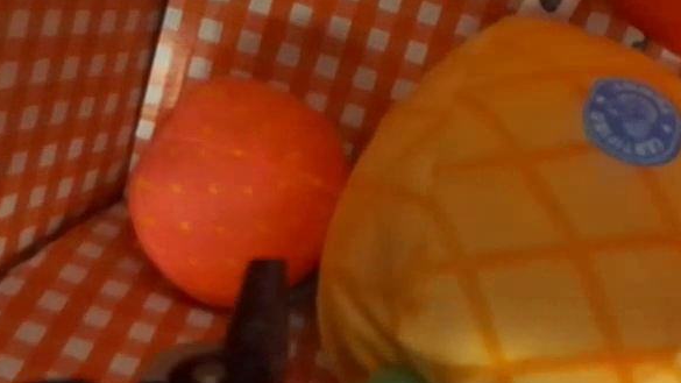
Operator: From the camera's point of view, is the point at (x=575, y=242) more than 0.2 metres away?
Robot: no
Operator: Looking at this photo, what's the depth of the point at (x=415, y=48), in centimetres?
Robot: 22.5 centimetres
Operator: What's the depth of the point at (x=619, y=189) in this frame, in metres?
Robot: 0.155 metres
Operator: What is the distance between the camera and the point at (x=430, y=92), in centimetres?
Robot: 17.8 centimetres
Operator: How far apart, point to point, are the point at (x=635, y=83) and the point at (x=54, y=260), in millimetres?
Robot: 139 millimetres
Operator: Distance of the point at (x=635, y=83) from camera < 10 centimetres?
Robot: no
